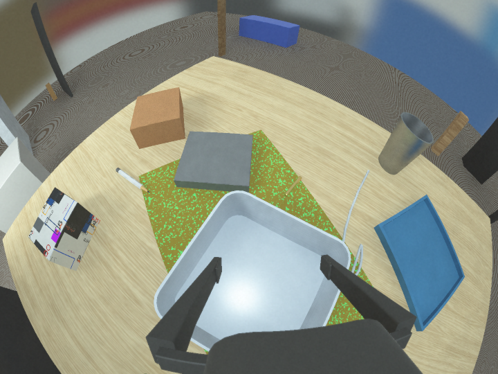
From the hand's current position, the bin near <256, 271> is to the left.
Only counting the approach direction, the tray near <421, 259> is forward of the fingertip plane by 0.096 meters.
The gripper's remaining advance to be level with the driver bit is 0.161 meters.
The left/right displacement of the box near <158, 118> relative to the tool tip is 0.179 meters left.
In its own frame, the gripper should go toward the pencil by 0.216 meters left and 0.067 meters up.
